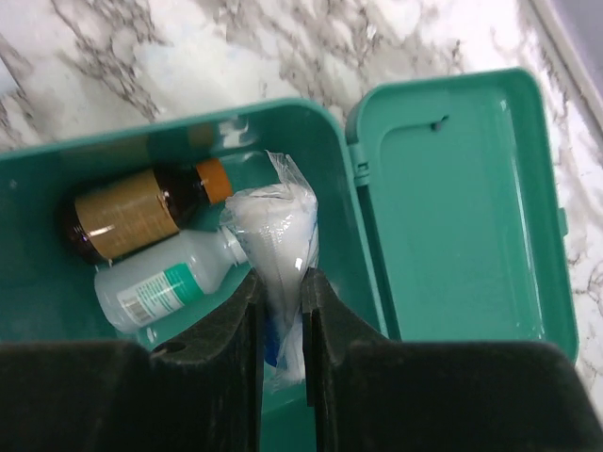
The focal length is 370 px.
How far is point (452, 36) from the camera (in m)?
0.320
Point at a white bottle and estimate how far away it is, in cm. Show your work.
Position in the image: (168, 277)
Edge pixels: (155, 245), (184, 304)
Size in the image = sqrt((184 - 155)**2 + (304 - 245)**2) = 66 px
Physical size ~ 4.2 cm
Depth = focal length * physical size / size in the image = 370 * 4.2 / 66 = 23.5 cm
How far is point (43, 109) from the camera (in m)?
0.242
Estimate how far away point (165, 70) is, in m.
0.260
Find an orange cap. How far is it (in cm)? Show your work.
Position in the image: (217, 184)
Edge pixels: (203, 184), (226, 175)
Size in the image = sqrt((226 - 203)**2 + (184 - 175)**2) = 25 px
Physical size ~ 1.6 cm
Depth = focal length * physical size / size in the image = 370 * 1.6 / 25 = 23.7 cm
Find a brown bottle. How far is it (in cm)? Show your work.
Position in the image: (109, 221)
Edge pixels: (67, 238), (226, 176)
Size in the image = sqrt((226 - 67)**2 + (238 - 176)**2) = 171 px
Physical size ~ 9.9 cm
Depth = focal length * physical size / size in the image = 370 * 9.9 / 171 = 21.4 cm
